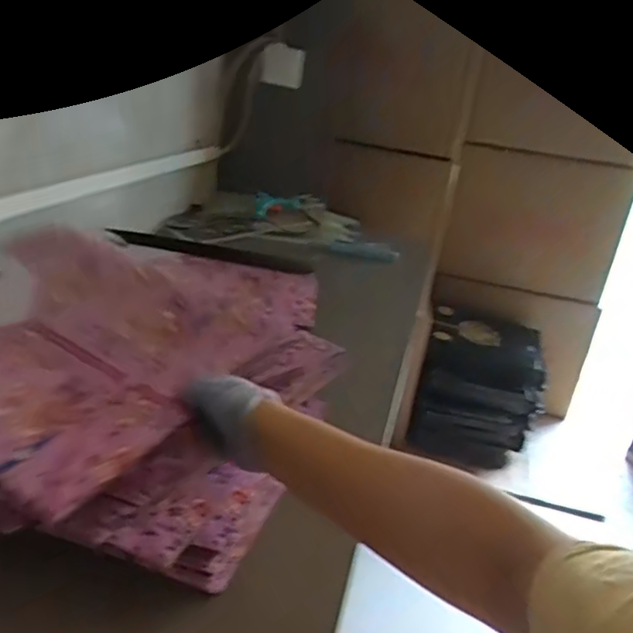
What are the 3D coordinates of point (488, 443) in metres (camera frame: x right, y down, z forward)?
(0.525, 0.388, 1.800)

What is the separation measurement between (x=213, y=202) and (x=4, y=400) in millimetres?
982

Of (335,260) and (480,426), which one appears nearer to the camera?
(335,260)

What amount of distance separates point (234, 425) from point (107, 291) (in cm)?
25.8

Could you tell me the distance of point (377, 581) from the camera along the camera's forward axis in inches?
18.34

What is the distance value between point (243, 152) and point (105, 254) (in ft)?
2.879

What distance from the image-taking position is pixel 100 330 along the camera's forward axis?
61.1 cm

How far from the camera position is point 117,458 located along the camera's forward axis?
0.480 metres

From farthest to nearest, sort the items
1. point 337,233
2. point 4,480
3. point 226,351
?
point 337,233 > point 226,351 > point 4,480

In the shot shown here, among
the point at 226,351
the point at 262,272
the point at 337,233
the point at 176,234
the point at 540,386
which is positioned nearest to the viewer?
the point at 226,351

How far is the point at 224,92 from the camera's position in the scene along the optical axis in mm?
1459

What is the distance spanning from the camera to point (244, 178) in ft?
5.029

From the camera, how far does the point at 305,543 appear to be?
1.704 feet

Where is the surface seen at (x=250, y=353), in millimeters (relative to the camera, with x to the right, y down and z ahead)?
(-66, 37, 591)

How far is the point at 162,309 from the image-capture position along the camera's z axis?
0.626 meters

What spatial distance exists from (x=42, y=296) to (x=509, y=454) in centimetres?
154.2

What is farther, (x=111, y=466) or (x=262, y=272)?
(x=262, y=272)

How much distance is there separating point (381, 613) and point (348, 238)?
3.307ft

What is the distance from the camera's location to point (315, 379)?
25.84 inches

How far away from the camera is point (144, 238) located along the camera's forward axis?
41.02 inches

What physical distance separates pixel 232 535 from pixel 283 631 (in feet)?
0.320

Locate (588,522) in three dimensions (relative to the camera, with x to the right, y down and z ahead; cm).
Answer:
(79.1, 59.9, 171.7)

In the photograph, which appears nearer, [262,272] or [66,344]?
[66,344]
